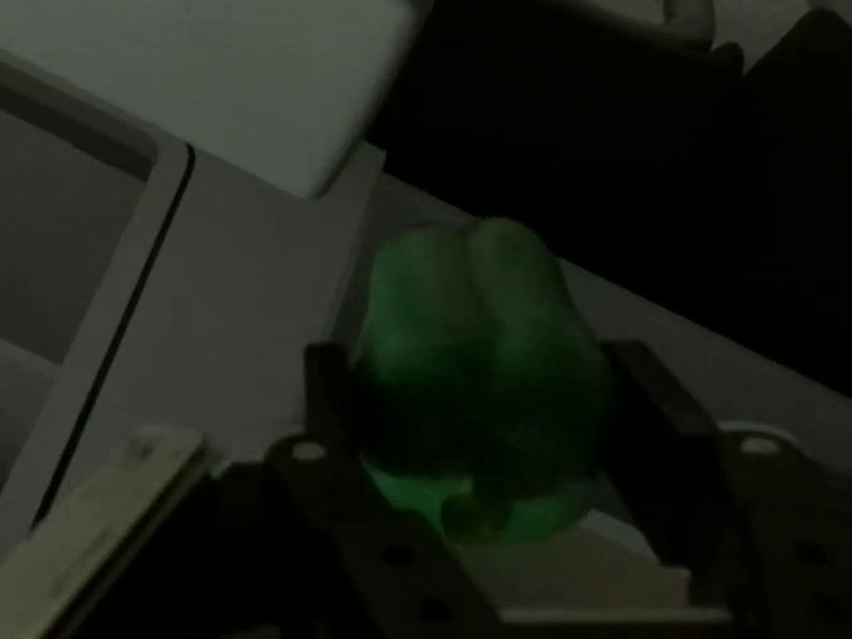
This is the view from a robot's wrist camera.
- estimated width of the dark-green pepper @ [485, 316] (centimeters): 4
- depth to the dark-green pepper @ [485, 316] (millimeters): 159
